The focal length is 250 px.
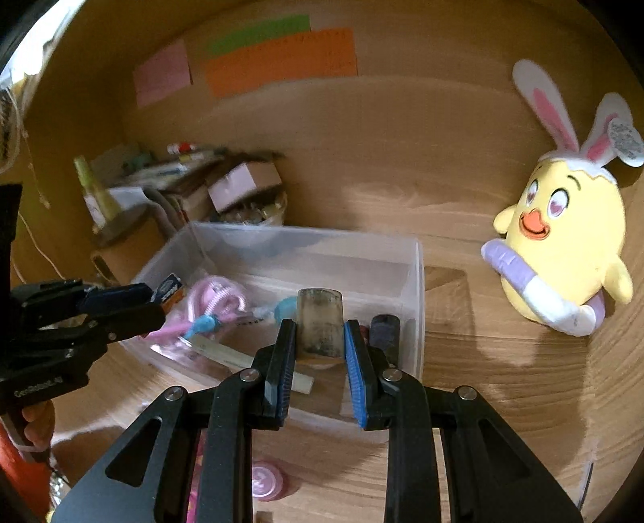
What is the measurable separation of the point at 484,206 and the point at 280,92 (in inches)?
11.76

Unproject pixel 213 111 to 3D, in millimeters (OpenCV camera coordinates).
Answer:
(-151, -227, 287)

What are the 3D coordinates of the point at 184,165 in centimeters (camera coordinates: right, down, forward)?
(-15.8, -12.2, 25.0)

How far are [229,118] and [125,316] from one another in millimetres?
300

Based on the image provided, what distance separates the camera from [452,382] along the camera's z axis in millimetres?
175

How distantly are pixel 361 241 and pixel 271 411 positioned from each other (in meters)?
0.175

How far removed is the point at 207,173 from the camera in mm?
290

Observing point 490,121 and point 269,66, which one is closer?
point 490,121

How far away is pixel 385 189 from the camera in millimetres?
302

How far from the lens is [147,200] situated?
0.241 meters

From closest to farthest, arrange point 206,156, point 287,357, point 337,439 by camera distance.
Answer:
point 287,357 → point 337,439 → point 206,156

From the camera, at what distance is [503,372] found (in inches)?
6.57

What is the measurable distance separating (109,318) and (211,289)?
149mm

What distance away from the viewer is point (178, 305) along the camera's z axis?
0.251 m

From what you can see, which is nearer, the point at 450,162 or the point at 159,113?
the point at 450,162

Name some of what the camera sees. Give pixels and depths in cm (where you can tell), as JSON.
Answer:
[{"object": "pink disc", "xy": [268, 481]}, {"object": "short greyish cylinder", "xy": [320, 322], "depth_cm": 12.0}]

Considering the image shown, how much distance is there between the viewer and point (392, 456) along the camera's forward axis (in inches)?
1.85

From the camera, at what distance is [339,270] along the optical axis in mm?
252
